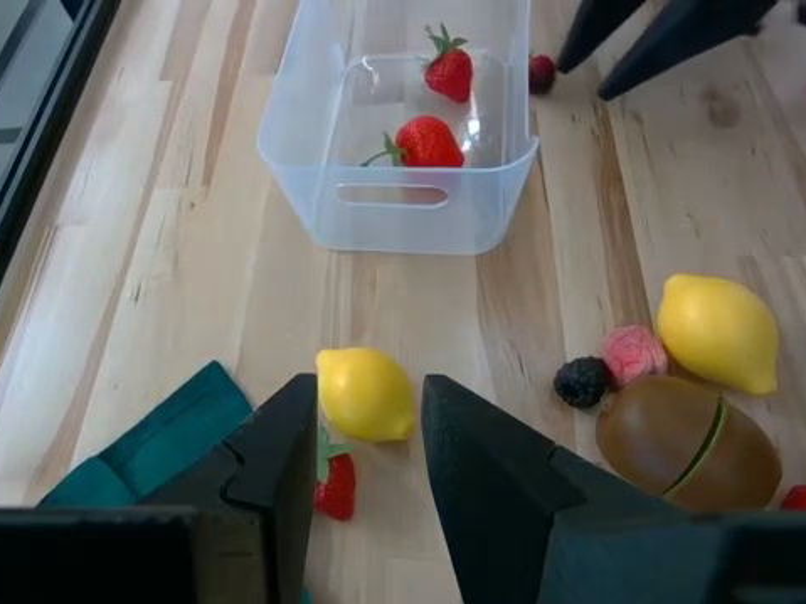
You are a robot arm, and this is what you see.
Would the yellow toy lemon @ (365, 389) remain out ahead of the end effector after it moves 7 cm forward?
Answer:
yes
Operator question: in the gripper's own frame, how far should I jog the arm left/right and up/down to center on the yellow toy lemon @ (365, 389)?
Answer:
right: 0.6 cm; down: 7.0 cm
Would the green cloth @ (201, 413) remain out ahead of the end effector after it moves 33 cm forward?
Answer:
no
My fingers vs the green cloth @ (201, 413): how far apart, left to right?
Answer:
left: 8.3 cm
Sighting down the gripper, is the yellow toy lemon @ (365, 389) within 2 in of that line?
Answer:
no
